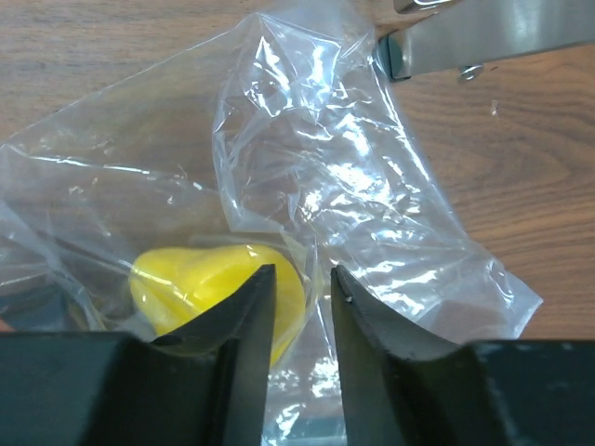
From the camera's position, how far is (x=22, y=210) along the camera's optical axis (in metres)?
0.187

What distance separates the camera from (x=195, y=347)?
2.71 inches

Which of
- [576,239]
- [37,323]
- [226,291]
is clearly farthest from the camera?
[576,239]

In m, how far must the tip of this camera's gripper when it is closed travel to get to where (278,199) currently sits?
0.063

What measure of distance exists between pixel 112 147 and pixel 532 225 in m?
0.243

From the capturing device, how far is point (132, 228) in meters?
0.196

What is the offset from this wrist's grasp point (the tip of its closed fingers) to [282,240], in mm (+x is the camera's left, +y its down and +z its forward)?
(12, -11, 59)

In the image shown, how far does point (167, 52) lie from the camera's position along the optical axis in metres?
0.172

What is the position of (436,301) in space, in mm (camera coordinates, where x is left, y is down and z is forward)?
(-84, 46, 233)

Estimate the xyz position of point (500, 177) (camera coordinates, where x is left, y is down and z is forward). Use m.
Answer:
(-0.113, -0.030, 0.210)

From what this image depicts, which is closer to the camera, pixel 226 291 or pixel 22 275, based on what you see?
pixel 226 291

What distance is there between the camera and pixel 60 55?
0.549 ft

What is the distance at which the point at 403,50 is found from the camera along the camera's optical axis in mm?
172

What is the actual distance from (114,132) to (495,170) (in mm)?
207

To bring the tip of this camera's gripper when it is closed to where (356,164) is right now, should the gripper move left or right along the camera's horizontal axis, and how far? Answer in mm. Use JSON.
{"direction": "right", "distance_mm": 29}

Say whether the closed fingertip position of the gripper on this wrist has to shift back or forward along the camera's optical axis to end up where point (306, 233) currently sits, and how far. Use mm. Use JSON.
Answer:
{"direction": "forward", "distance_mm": 59}

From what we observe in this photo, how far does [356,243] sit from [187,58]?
5.17 inches

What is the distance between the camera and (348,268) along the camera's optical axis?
0.219m

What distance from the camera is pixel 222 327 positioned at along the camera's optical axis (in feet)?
0.273

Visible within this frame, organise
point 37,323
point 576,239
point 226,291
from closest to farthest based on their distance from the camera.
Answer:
1. point 226,291
2. point 37,323
3. point 576,239

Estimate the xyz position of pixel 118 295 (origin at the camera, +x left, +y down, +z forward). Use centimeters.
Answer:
(10.5, 3.7, 20.4)

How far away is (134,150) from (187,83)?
0.044 meters

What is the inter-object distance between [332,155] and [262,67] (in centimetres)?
5.6

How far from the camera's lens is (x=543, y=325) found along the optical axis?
249 mm

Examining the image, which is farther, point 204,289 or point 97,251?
point 97,251

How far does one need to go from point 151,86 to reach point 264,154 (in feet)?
0.208
